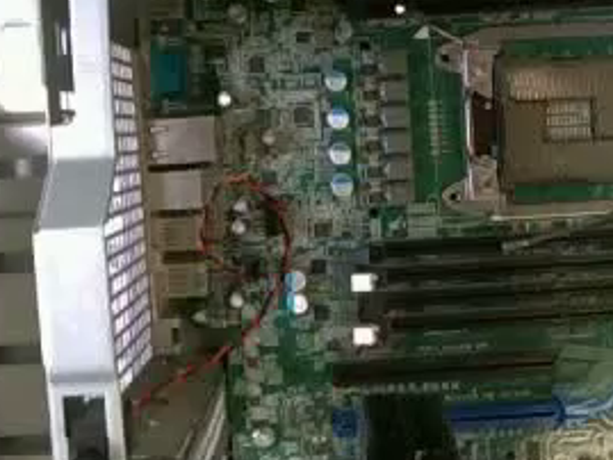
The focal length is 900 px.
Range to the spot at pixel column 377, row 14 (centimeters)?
34.9 cm from the camera.

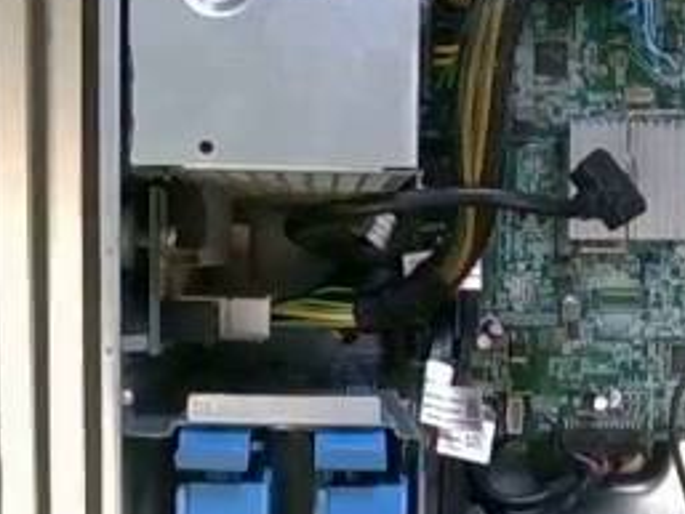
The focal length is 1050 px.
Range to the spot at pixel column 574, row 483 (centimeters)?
37.2 cm from the camera.

